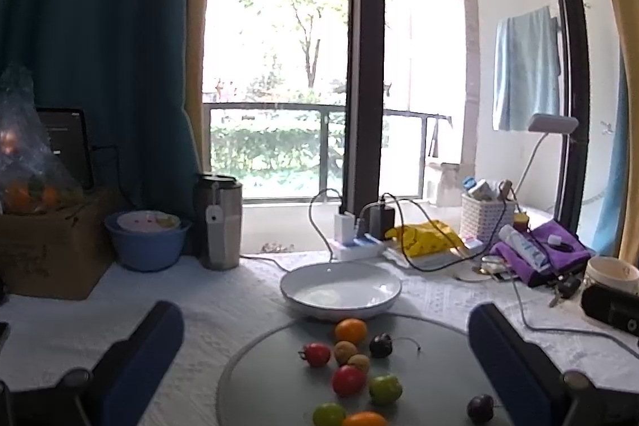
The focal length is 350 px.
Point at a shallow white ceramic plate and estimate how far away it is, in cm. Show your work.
Position in the image: (326, 291)
Endpoints: (281, 291), (400, 291)
Apparent span = 400 - 281 = 119 px
Physical span ≈ 17.4 cm
Depth = focal length * physical span / apparent span = 350 * 17.4 / 119 = 51.2 cm
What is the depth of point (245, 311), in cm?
45.8
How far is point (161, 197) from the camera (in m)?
0.619
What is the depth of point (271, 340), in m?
0.394
